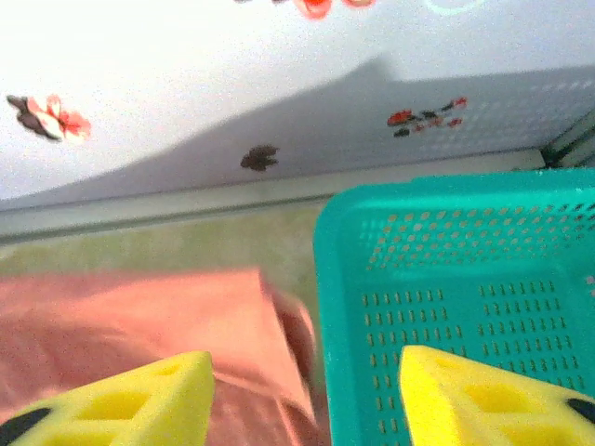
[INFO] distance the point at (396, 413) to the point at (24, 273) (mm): 305
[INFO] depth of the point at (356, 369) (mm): 270
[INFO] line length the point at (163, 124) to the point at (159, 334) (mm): 154
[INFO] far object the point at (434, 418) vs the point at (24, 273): point at (24, 273)
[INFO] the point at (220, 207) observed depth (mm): 313
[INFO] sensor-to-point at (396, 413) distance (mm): 263
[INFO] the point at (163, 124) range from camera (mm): 243
